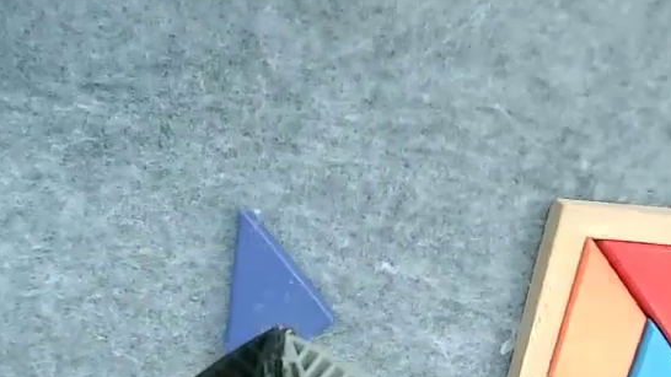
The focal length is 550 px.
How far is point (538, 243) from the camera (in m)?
0.174
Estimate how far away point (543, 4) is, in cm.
14.8
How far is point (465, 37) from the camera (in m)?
0.152
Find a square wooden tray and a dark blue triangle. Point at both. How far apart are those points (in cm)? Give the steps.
Square wooden tray: pixel (522, 362), depth ≈ 17.9 cm
Dark blue triangle: pixel (267, 285), depth ≈ 17.6 cm
Offset across the image ≈ 8.6 cm
Depth offset = 17.9 − 17.6 = 0.3 cm
Total distance = √(offset across the image² + depth offset²) = √(8.6² + 0.3²) = 8.6 cm
